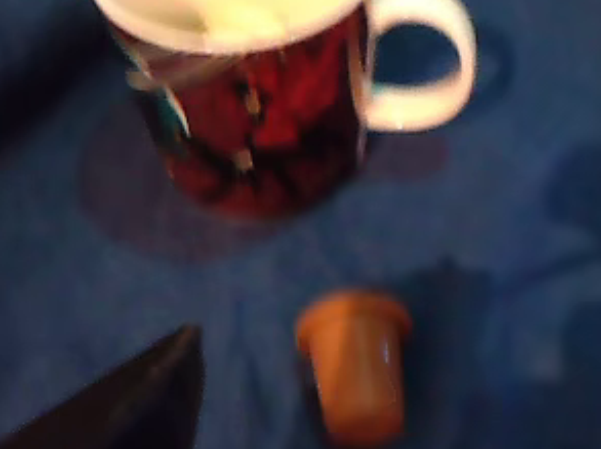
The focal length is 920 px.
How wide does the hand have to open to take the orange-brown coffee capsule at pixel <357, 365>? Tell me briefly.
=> Somewhere near 2.6 cm.
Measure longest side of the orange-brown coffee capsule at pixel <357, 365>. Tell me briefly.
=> around 3.9 cm
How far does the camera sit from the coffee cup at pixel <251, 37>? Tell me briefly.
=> Its depth is about 23.0 cm.
